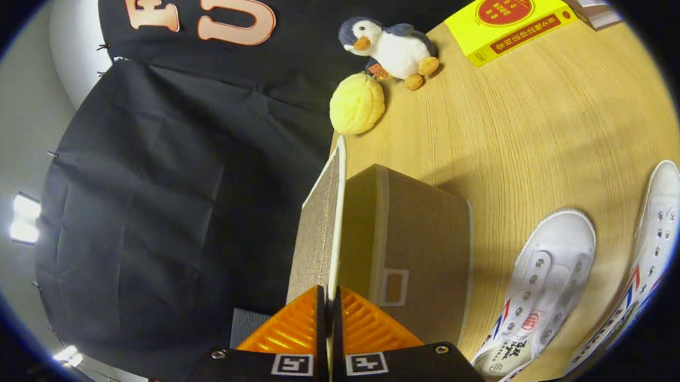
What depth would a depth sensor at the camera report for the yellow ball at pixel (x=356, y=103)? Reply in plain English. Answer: Close to 53.5 cm.
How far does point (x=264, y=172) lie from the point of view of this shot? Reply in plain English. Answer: Estimated at 106.6 cm.
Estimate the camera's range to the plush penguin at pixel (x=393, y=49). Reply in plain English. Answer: About 42.1 cm from the camera.
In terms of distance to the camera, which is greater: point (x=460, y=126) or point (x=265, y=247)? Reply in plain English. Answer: The more distant is point (x=265, y=247).
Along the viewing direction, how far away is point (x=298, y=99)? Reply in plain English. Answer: Roughly 105.9 cm.
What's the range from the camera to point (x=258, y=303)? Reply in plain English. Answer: The depth is 99.7 cm.
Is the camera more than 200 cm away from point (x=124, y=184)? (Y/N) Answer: N
